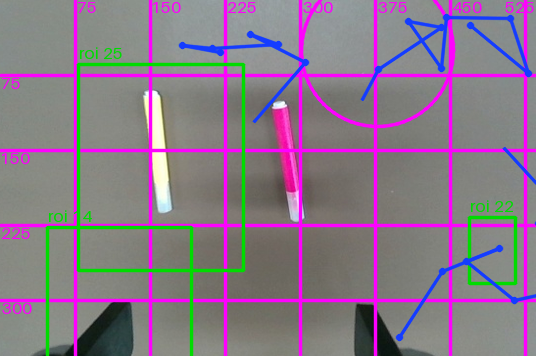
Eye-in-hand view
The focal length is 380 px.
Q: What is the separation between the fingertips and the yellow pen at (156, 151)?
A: 27.2 cm
